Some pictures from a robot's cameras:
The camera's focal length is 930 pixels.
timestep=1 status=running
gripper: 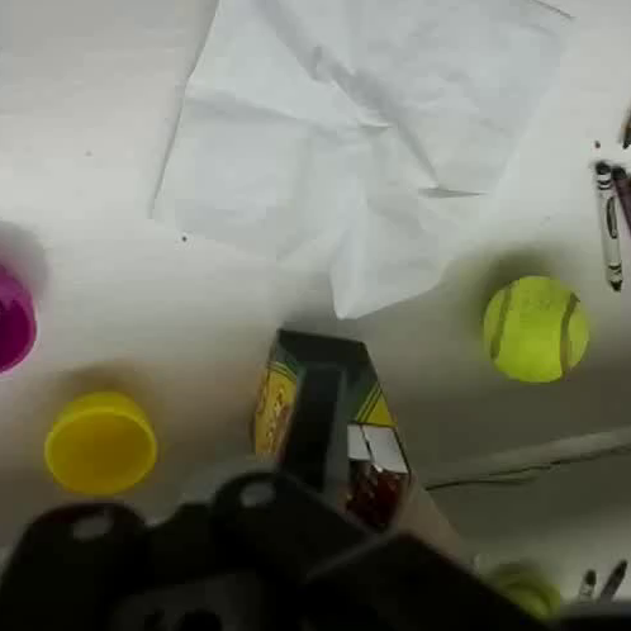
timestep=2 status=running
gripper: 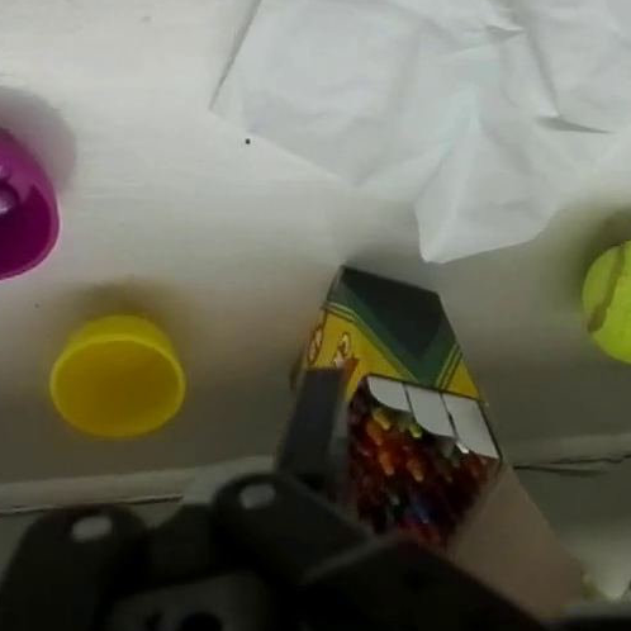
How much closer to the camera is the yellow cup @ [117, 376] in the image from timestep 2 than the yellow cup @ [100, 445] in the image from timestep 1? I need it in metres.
0.092 metres

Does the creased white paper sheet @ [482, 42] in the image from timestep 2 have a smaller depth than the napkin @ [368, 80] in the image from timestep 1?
yes

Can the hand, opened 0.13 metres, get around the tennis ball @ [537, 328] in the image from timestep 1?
yes

